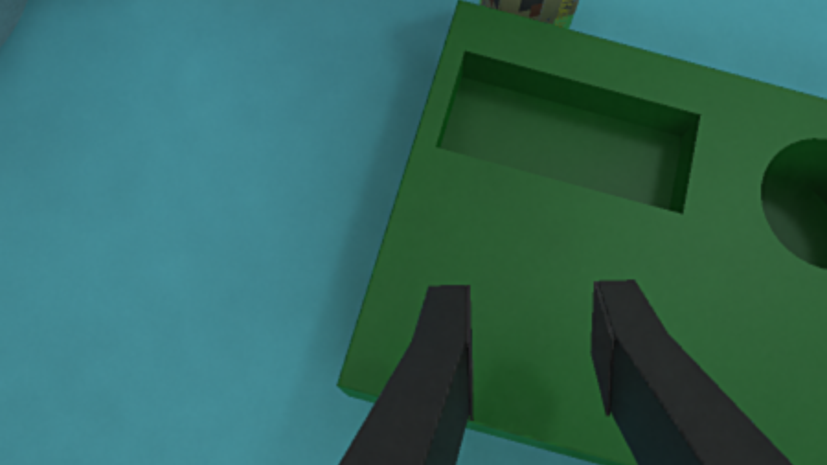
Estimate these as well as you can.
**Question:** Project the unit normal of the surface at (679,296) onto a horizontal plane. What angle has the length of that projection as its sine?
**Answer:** 0°

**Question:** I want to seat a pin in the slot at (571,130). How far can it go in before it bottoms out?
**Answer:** 14 mm

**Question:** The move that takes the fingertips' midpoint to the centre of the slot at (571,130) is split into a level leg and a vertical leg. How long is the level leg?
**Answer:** 52 mm

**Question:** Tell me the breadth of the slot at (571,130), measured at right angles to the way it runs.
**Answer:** 27 mm

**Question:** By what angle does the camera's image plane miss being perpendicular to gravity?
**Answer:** 16°

